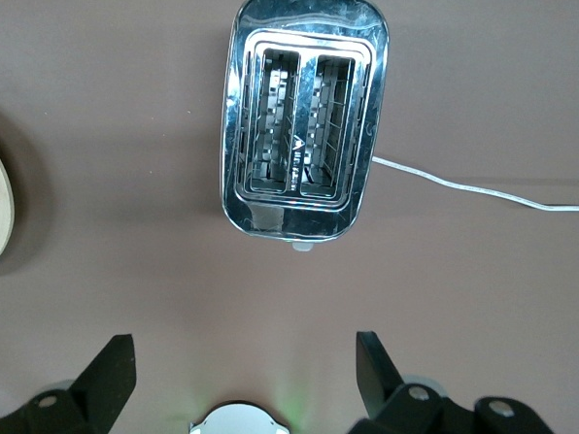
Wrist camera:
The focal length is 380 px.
Sideways, where's the empty toaster seen at (303, 113) compared to the fingertips? -> 46 mm to the right
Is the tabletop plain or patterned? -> The tabletop is plain, with no bold pattern.
What's the depth to the empty toaster seen at (303, 113)? -> 374 mm
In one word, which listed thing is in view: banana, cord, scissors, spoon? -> Cord
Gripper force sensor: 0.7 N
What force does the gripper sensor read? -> The gripper force sensor reads 0.7 N.
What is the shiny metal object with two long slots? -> A two-slot toaster
